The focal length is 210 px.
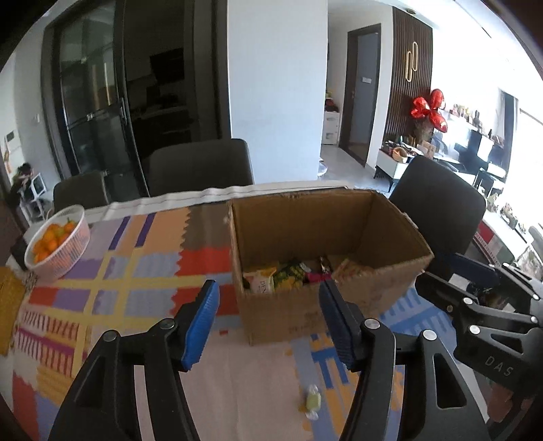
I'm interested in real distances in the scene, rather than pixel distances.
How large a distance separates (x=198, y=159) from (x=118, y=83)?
3.603 feet

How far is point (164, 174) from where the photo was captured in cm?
65.1

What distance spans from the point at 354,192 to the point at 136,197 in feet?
5.799

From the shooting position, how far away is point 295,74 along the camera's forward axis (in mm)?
992

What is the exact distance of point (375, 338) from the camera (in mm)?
65

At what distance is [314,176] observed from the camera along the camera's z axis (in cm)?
149.0

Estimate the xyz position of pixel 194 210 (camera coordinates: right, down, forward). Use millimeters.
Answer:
(-195, -54, 524)

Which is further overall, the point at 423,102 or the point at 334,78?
the point at 334,78

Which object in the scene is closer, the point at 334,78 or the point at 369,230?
the point at 369,230

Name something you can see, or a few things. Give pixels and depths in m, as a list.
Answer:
- tablecloth (136,257): 0.388 m
- cardboard box (325,220): 0.318 m

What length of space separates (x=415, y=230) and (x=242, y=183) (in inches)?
22.92

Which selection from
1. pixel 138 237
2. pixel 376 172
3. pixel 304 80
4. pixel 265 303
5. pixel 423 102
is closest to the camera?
pixel 265 303

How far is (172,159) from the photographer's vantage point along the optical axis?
646 millimetres

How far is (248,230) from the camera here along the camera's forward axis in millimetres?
306

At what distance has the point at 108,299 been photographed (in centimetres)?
30.1

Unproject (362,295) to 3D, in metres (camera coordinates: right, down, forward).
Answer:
(0.103, 0.072, 0.206)

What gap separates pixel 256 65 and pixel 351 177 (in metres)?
1.834

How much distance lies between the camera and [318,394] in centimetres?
20.0
